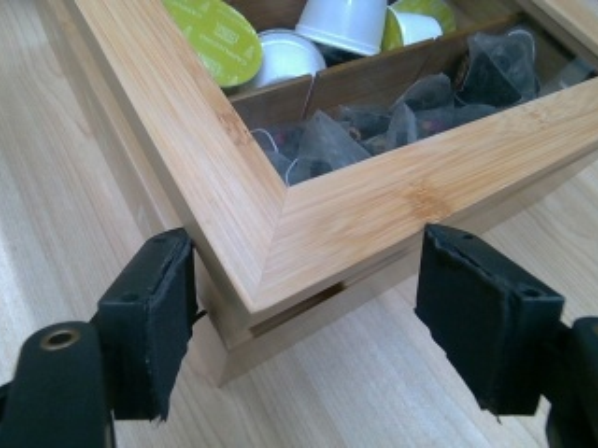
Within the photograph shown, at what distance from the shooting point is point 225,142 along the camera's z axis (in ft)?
0.316

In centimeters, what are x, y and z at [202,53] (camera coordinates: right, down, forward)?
(-3.9, -6.9, 16.1)

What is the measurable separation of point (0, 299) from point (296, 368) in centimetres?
13.0

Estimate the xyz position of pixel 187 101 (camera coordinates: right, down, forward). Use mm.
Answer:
(-28, -31, 100)

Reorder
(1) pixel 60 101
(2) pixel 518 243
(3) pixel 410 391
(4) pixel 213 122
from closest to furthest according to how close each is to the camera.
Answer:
(4) pixel 213 122, (3) pixel 410 391, (1) pixel 60 101, (2) pixel 518 243

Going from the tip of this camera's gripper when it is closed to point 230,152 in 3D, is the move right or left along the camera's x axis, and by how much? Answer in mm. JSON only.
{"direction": "left", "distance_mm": 18}

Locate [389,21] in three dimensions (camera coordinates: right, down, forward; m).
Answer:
(0.046, -0.104, 0.212)

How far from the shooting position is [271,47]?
0.186m

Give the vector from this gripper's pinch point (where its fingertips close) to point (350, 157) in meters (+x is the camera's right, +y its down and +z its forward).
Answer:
(0.016, -0.029, 0.029)

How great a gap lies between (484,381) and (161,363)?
0.059 m

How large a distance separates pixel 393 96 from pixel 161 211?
13.8 centimetres

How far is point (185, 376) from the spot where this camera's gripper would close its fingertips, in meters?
0.093

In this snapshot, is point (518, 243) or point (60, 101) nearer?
point (60, 101)

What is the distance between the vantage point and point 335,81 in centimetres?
17.0

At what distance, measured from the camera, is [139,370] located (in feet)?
0.216

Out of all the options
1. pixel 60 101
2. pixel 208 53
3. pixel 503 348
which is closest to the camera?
pixel 503 348

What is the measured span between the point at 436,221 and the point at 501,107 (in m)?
0.132

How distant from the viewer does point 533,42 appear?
0.692 feet

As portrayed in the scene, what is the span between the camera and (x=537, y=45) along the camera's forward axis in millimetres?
211

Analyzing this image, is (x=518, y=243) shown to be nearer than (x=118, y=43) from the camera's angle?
No

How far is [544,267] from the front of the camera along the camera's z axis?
238 millimetres

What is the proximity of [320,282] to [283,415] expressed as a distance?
106mm

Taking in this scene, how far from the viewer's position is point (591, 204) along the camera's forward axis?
27.1cm

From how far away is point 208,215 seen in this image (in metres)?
0.087

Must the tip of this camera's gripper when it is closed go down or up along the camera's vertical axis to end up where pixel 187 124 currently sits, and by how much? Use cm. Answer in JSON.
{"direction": "up", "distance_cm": 3.1}

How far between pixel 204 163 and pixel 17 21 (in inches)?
9.42
